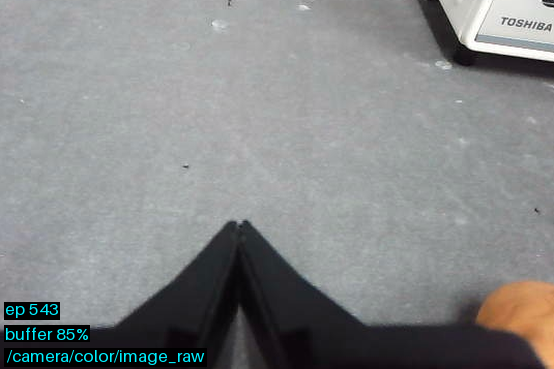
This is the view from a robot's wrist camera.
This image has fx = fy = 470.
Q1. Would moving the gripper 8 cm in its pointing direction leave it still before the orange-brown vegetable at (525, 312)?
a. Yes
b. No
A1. b.

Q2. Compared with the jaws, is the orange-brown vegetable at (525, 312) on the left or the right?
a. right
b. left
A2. a.

